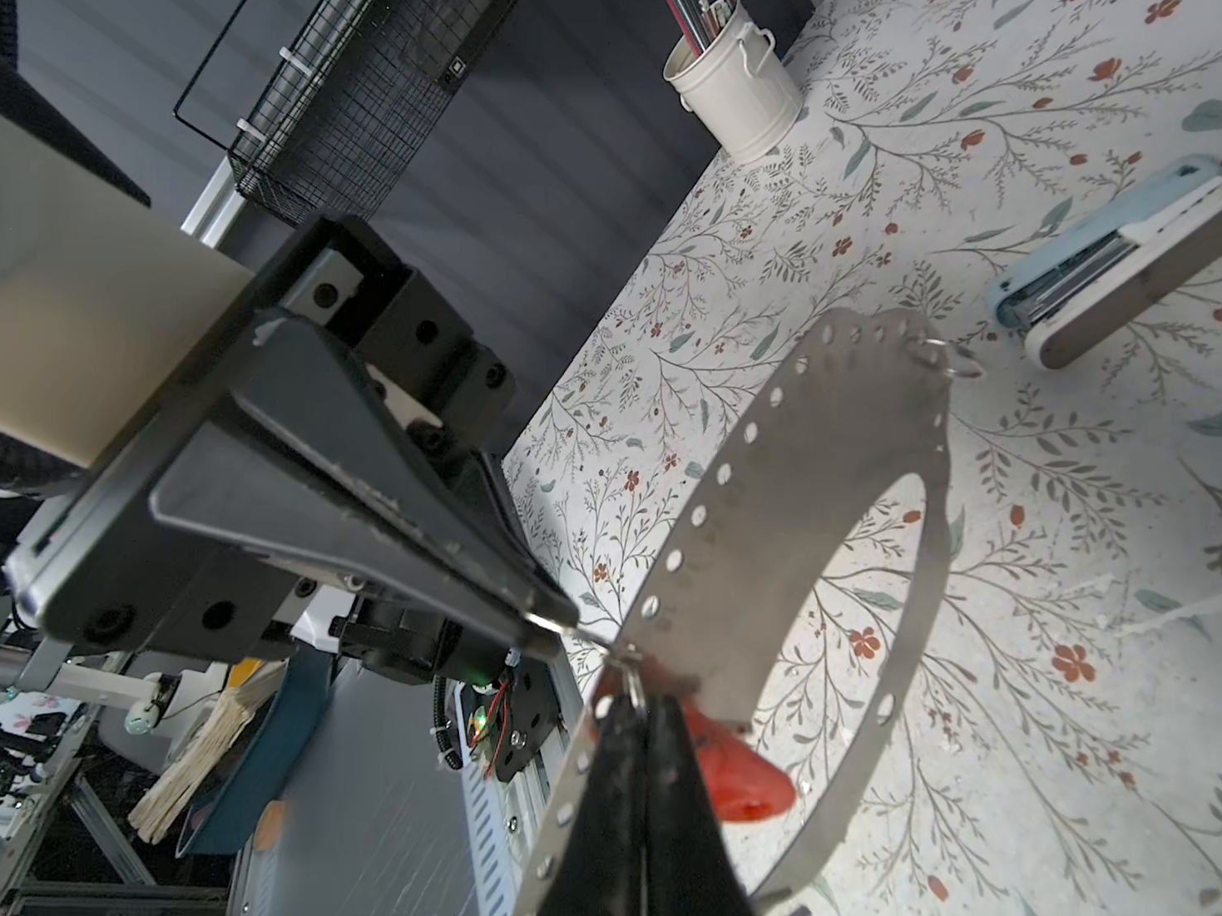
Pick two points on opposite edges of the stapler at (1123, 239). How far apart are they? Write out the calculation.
True span: about 4.7 cm
Opposite edges: (1101, 209), (1163, 296)
Span in the image = sqrt((1163 - 1101)^2 + (296 - 209)^2) = 107 px
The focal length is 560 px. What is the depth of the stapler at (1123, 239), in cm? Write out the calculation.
Depth = focal length * true span / span in the image = 560 * 4.7 / 107 = 24.6 cm
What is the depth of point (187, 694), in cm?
106.3
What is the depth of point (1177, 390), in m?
0.242
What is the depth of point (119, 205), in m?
0.102
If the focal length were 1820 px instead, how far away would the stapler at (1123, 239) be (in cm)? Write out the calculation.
Depth = focal length * true span / span in the image = 1820 * 4.7 / 107 = 79.9 cm
